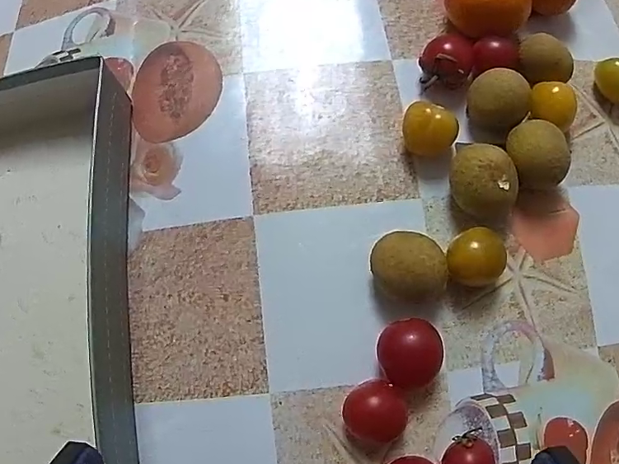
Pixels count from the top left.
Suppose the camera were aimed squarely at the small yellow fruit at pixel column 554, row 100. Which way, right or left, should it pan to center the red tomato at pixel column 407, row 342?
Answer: left
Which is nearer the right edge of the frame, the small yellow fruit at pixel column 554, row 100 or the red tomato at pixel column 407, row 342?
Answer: the small yellow fruit
